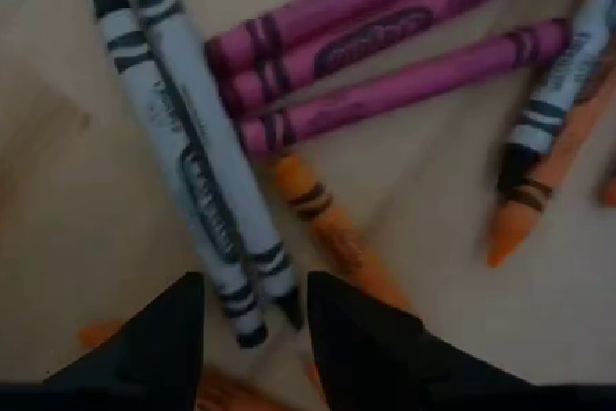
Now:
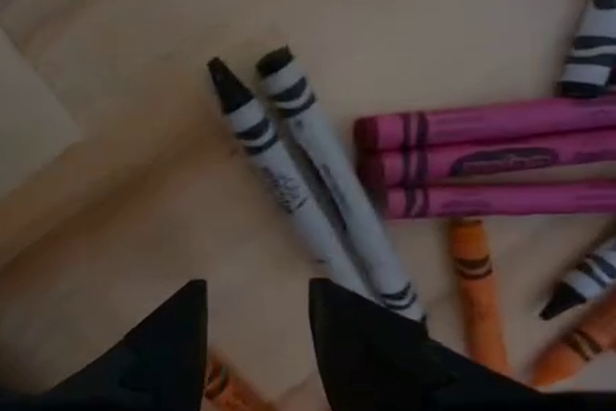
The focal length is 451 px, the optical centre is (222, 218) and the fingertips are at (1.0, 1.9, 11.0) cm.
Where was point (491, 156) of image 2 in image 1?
[355, 36]
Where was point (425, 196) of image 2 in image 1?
[285, 120]
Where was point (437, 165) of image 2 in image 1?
[298, 69]
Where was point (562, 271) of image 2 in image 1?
[502, 134]
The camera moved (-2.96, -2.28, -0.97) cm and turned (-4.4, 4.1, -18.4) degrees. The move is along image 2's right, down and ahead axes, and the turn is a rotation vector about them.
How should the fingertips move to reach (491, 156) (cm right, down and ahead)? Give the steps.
Match in image 1: (355, 36)
Lens distortion: small
Corrected for the turn = (355, 36) rotated by (4.4, -4.1, 18.4) degrees = (381, 47)
Parallax in x = 381 − 491 = -110 px
Pixels from centre = 381 − 222 = 159 px
Depth = (focal length × move right − pixels from centre × move ahead) ÷ parallax = (451 × (-2.96) − 159 × (-0.97)) ÷ (-110) = (-1334.96 − (-154.23)) ÷ (-110) = -1180.73 ÷ (-110) = 10.7 cm
Right of the camera = (x − centre x) × depth ÷ focal length = (491 − 222) × 10.7 ÷ 451 = 6.4 cm
Down from the camera = (y − centre y) × depth ÷ focal length = (156 − 218) × 10.7 ÷ 451 = -1.5 cm
Offset = (right, down, depth) − fingertips = (6.4, -1.5, 10.7) − (1.0, 1.9, 11.0) = (5.4, -3.4, -0.3) cm
Would the fingertips close on that exact spot? no
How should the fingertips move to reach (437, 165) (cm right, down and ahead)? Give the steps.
Match in image 1: (298, 69)
Lens distortion: small
Corrected for the turn = (298, 69) rotated by (4.4, -4.1, 18.4) degrees = (316, 60)
Parallax in x = 316 − 437 = -121 px
Pixels from centre = 316 − 222 = 94 px
Depth = (focal length × move right − pixels from centre × move ahead) ÷ parallax = (451 × (-2.96) − 94 × (-0.97)) ÷ (-121) = (-1334.96 − (-91.18)) ÷ (-121) = -1243.78 ÷ (-121) = 10.3 cm
Right of the camera = (x − centre x) × depth ÷ focal length = (437 − 222) × 10.3 ÷ 451 = 4.9 cm
Down from the camera = (y − centre y) × depth ÷ focal length = (165 − 218) × 10.3 ÷ 451 = -1.2 cm
Offset = (right, down, depth) − fingertips = (4.9, -1.2, 10.3) − (1.0, 1.9, 11.0) = (3.9, -3.1, -0.7) cm
Would the fingertips close on that exact spot? no
